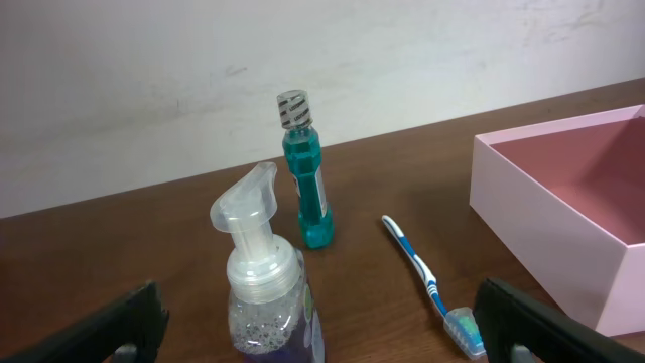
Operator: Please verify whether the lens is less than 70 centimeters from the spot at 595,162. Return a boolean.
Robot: True
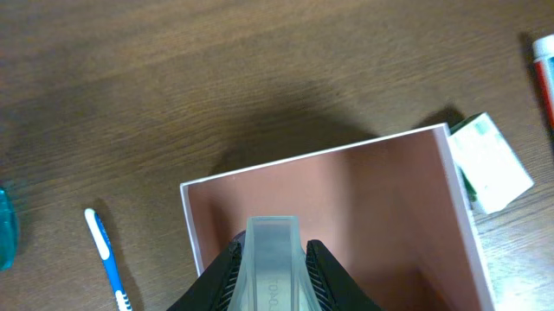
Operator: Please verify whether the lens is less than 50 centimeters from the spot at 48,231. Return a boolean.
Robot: True
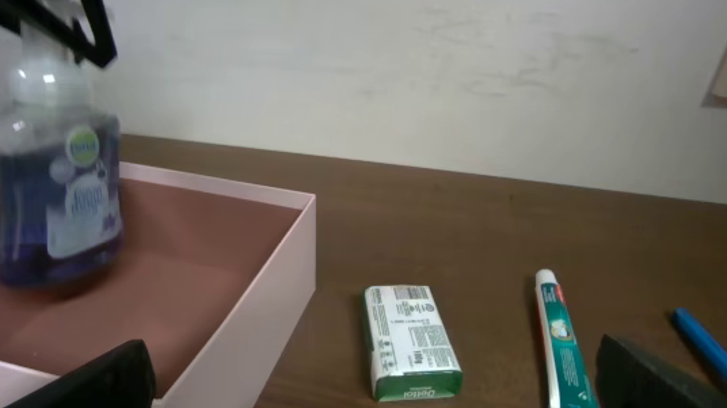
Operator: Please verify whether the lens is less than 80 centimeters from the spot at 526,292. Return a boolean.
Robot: True
